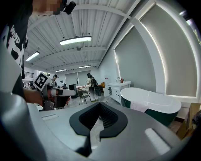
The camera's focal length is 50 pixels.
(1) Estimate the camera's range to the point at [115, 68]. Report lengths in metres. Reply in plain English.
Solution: The camera is separated from the point at [115, 68] by 2.26 metres.
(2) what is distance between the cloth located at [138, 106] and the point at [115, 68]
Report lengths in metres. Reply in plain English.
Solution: The direct distance between the cloth located at [138, 106] and the point at [115, 68] works out to 1.96 metres.
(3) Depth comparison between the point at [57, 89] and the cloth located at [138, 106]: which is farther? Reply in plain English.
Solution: From the camera's viewpoint, the farther of the point at [57, 89] and the cloth located at [138, 106] is the cloth located at [138, 106].
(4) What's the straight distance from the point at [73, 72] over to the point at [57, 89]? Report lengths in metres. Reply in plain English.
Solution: The distance of the point at [73, 72] from the point at [57, 89] is about 4.75 metres.
